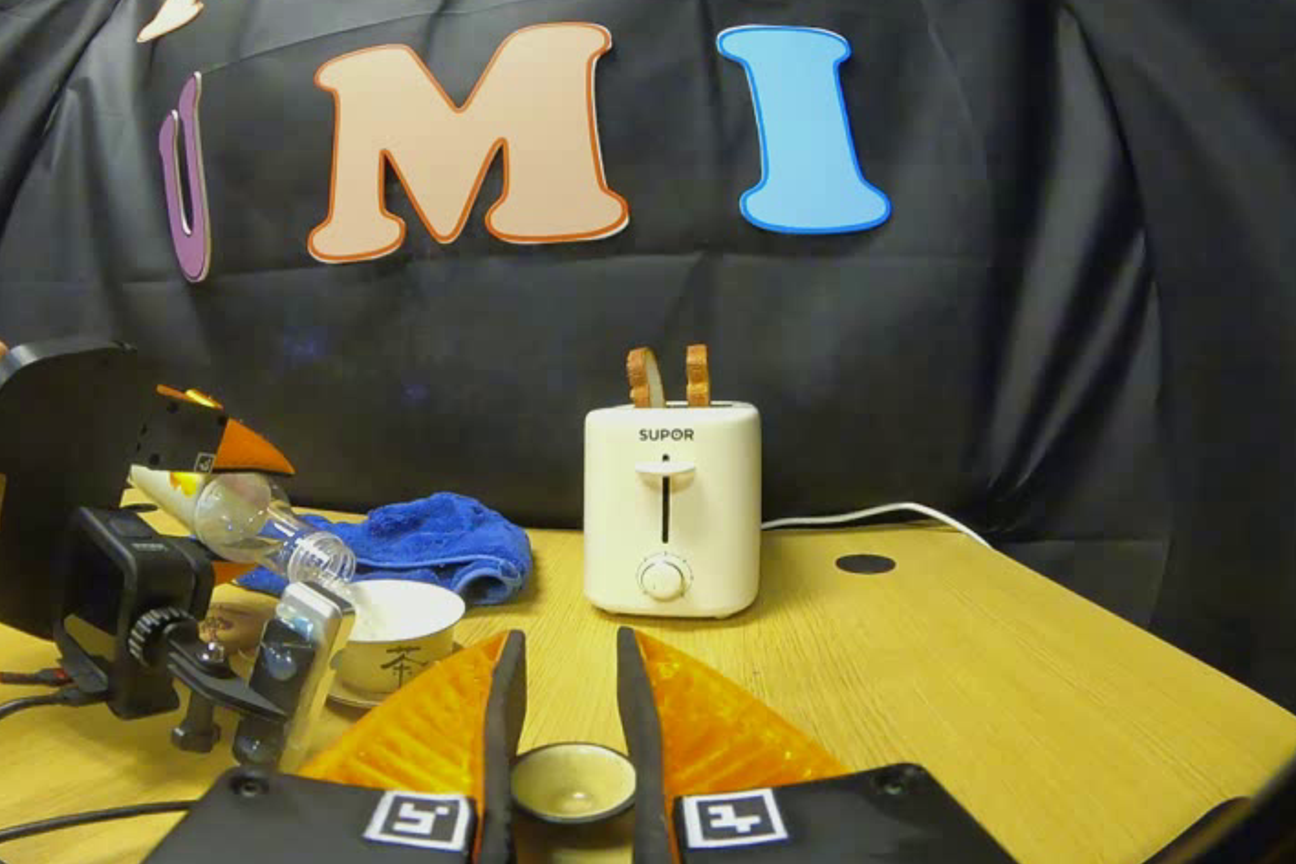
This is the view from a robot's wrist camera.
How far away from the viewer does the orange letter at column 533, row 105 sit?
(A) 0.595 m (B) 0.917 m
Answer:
(A)
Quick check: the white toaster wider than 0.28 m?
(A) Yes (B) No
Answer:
(B)
